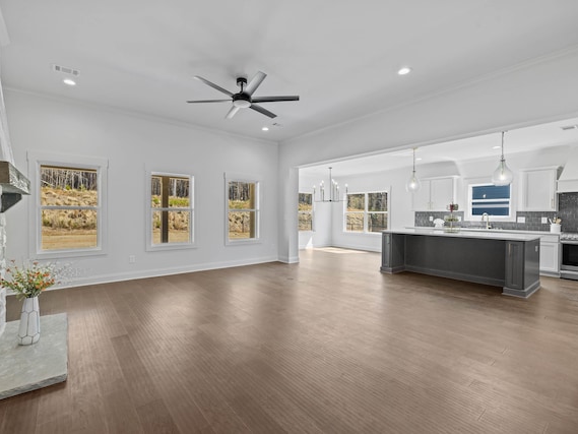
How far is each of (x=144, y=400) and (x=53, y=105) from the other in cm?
489

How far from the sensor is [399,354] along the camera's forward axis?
2715 mm

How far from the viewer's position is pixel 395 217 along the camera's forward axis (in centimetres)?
1000

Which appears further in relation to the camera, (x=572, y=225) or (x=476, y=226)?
(x=476, y=226)

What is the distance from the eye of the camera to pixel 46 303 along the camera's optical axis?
392 centimetres

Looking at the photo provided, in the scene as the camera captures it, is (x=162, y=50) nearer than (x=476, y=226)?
Yes

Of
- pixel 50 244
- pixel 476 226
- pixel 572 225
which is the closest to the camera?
pixel 50 244

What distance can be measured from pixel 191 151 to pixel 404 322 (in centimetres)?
497

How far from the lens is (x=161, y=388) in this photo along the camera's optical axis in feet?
6.83

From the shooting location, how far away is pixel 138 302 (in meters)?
4.05

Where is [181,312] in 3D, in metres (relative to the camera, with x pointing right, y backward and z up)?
(-1.36, -3.68, -1.20)

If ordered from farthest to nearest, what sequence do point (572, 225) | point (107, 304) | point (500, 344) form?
point (572, 225) > point (107, 304) > point (500, 344)

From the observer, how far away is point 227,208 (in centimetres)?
661

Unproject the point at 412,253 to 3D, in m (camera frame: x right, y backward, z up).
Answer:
(2.69, -6.62, -0.79)

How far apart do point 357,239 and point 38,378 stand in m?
9.93

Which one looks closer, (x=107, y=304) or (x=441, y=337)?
(x=441, y=337)

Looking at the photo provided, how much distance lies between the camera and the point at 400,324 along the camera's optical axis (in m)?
3.44

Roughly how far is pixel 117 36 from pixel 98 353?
314cm

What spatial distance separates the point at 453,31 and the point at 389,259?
4417 millimetres

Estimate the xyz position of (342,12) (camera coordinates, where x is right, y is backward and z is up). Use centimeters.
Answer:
(49, -275, 187)

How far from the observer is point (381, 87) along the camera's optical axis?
436cm

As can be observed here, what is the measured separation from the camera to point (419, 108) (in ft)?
15.6

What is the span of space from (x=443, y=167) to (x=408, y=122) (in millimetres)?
4640
